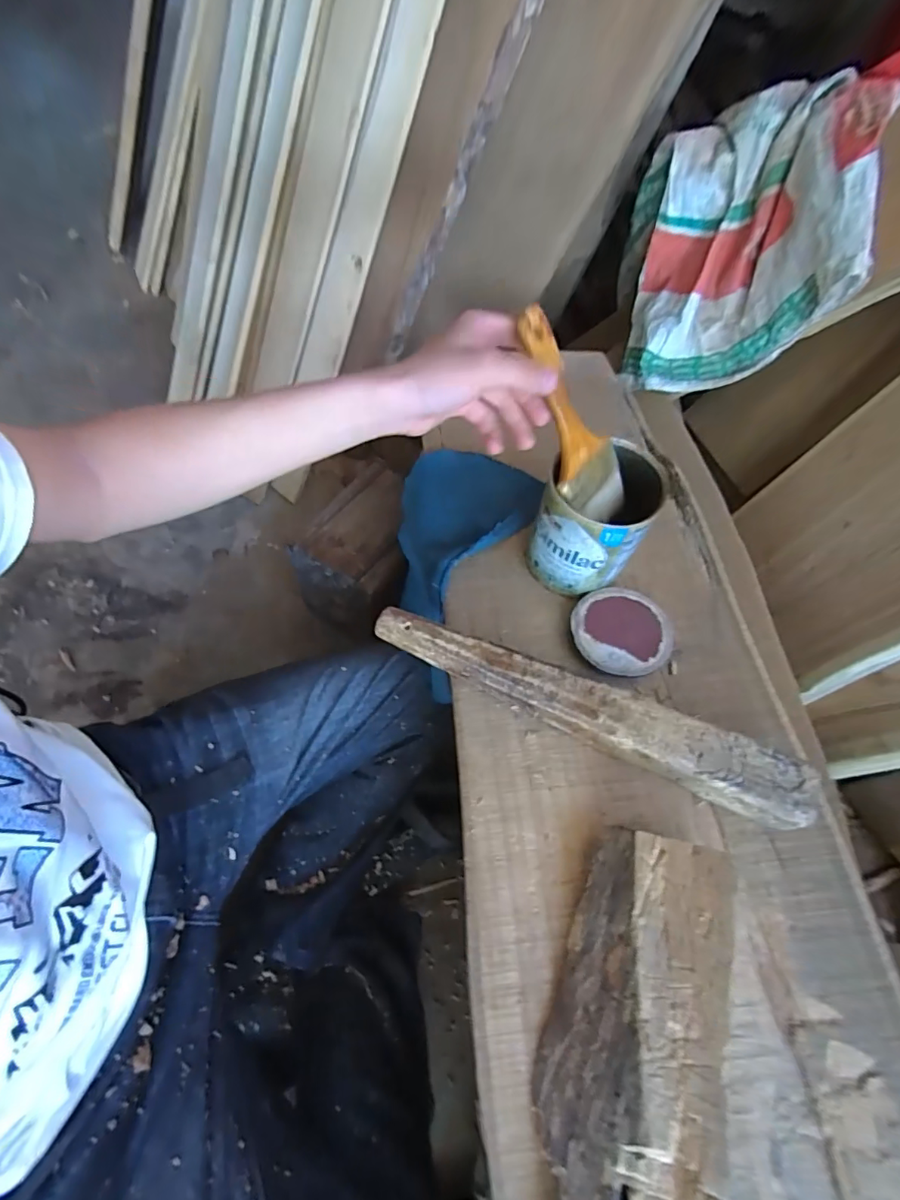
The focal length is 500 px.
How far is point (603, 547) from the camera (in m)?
0.430
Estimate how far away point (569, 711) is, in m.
0.408
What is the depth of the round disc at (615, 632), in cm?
48.2
